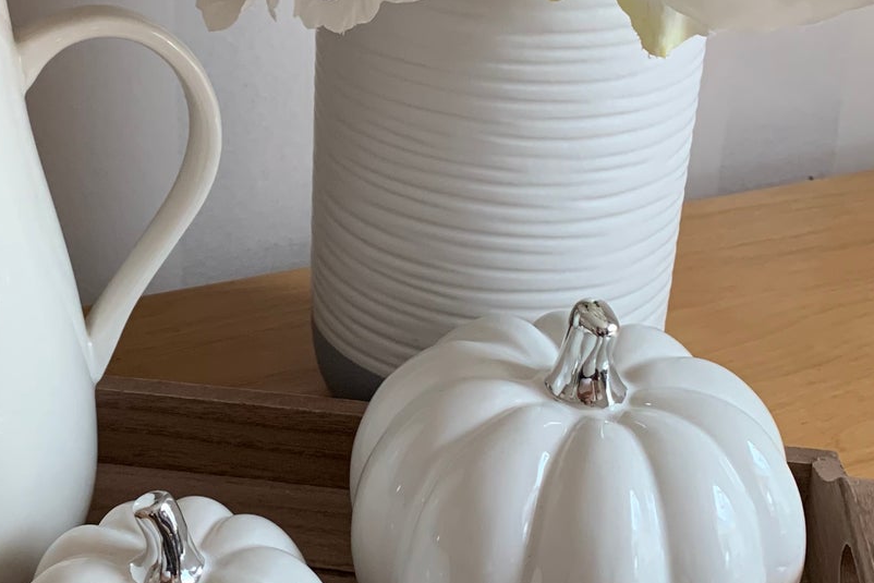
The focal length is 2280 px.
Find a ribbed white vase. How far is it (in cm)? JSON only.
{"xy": [490, 166], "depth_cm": 68.3}
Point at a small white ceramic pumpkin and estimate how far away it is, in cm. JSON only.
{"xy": [574, 523], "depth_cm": 59.1}
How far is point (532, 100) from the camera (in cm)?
67.3
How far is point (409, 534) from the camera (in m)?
0.614
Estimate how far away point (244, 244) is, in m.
0.910
